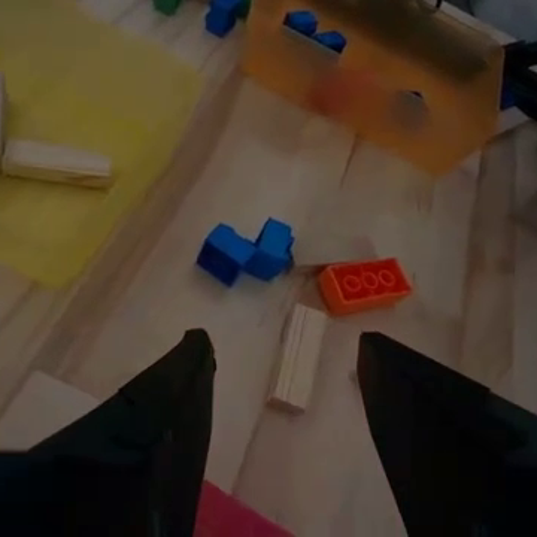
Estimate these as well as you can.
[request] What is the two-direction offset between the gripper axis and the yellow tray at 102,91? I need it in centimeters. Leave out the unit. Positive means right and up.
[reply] -13.2, 6.0
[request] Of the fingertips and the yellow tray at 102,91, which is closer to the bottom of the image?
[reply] the fingertips
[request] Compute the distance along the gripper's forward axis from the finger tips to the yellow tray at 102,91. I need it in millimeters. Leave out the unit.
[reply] 330
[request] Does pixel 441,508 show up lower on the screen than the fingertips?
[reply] yes
